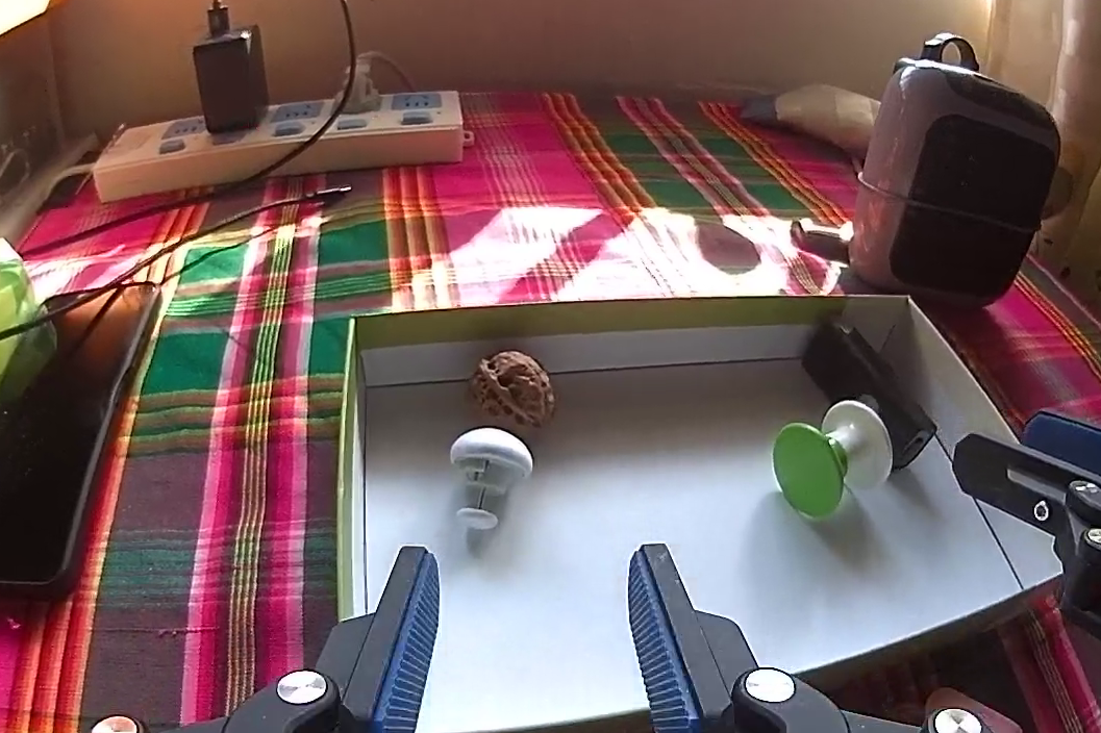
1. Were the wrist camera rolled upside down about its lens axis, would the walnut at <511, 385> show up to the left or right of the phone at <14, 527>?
left
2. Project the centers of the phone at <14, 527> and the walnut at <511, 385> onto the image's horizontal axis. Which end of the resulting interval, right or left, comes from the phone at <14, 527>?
left
